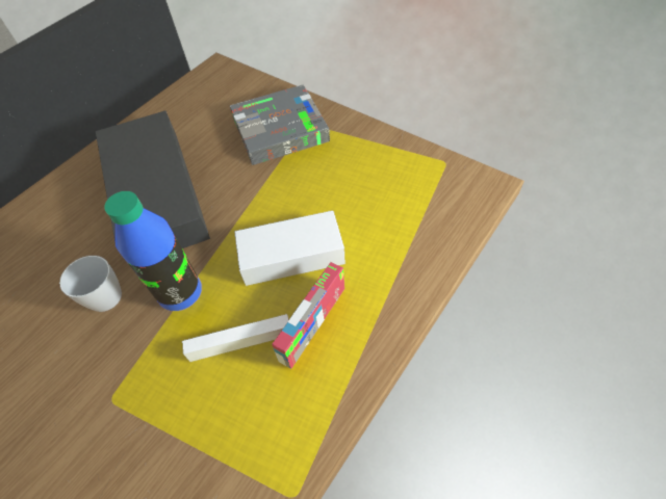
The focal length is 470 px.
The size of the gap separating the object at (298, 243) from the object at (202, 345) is 0.061 meters.
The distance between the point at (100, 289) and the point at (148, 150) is 0.221 meters.
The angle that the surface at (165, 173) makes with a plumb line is 90 deg.
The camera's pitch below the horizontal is 55 deg.
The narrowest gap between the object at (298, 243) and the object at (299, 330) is 0.023 meters.
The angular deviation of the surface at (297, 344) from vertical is 1 deg.
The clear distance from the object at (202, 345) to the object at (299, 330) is 0.005 meters.
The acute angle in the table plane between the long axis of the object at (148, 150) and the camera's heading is 18 deg.
